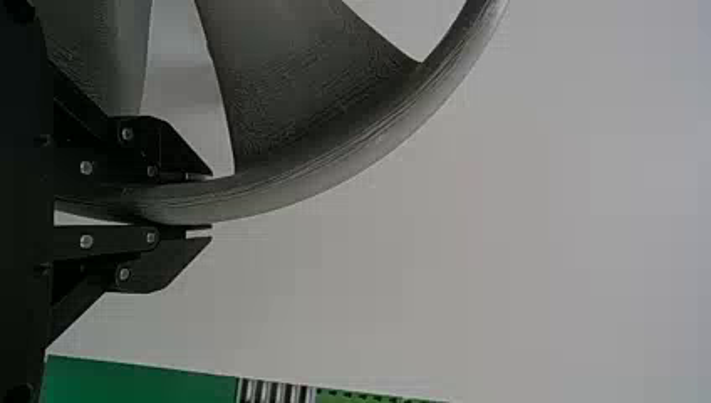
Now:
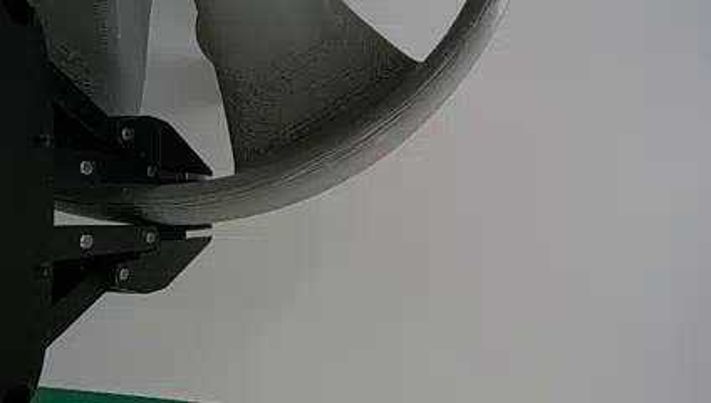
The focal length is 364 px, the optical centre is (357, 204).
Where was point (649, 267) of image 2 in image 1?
[609, 257]
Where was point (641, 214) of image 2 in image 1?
[603, 209]
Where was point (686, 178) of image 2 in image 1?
[644, 178]
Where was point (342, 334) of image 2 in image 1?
[333, 313]
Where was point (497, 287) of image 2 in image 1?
[472, 273]
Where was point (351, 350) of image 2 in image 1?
[340, 327]
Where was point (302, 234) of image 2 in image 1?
[298, 223]
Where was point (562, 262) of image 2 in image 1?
[531, 252]
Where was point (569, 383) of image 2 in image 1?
[534, 359]
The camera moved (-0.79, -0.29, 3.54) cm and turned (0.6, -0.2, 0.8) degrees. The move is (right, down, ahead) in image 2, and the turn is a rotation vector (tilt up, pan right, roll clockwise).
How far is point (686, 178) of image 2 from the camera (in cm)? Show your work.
In image 1: (644, 178)
Lens distortion: small
Corrected for the turn = (644, 178) rotated by (-0.6, 0.2, -0.8) degrees = (645, 178)
Shift in x = 645 − 686 = -41 px
Pixels from centre = 645 − 357 = 288 px
Depth = (focal length × move right − pixels from centre × move ahead) / shift = (364 × (-0.79) − 288 × 3.54) / (-41) = (-287.56 − 1019.52) / (-41) = -1307.08 / (-41) = 31.9 cm
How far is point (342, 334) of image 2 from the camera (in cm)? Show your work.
In image 1: (333, 313)
Lens distortion: small
Corrected for the turn = (333, 313) rotated by (-0.6, 0.2, -0.8) degrees = (336, 317)
Shift in y = 317 − 334 = -17 px
Pixels from centre = 317 − 204 = 113 px
Depth = (focal length × move down − pixels from centre × move ahead) / shift = (364 × (-0.29) − 113 × 3.54) / (-17) = (-105.56 − 400.02) / (-17) = -505.58 / (-17) = 29.7 cm
